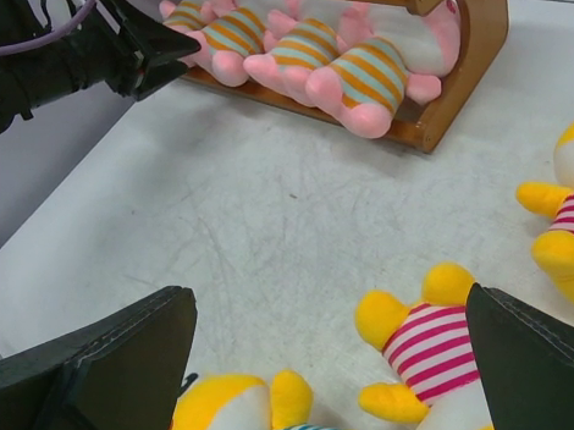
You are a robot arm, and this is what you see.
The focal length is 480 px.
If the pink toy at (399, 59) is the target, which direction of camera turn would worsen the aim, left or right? left
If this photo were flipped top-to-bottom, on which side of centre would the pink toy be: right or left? right
